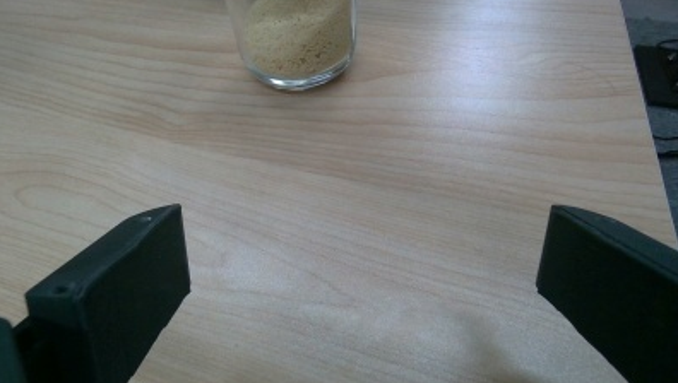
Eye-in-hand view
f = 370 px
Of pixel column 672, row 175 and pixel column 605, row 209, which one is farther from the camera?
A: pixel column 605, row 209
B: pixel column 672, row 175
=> B: pixel column 672, row 175
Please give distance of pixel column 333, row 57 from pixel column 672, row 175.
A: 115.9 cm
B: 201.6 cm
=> A: 115.9 cm
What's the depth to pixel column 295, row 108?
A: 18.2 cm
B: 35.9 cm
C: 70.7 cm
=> A: 18.2 cm
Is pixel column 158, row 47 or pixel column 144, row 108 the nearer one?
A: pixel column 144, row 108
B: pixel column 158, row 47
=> A: pixel column 144, row 108
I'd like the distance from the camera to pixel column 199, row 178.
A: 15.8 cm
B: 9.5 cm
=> A: 15.8 cm
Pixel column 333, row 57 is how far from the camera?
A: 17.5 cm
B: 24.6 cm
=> A: 17.5 cm
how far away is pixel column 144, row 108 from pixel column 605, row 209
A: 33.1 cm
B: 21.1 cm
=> B: 21.1 cm
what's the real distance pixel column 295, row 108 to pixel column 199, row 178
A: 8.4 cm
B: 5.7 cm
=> B: 5.7 cm
